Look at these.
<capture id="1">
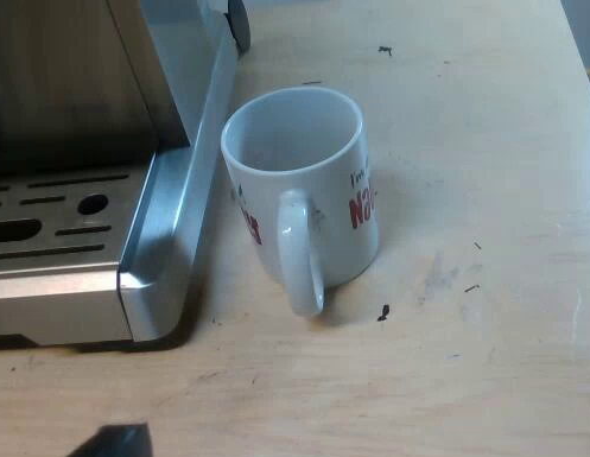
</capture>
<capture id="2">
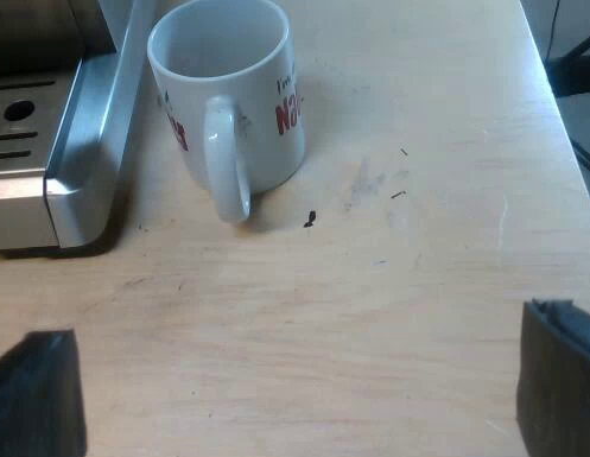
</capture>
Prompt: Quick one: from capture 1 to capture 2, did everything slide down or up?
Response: up

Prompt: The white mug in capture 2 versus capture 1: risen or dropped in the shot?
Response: risen

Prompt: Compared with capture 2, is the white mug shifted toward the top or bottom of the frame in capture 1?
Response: bottom

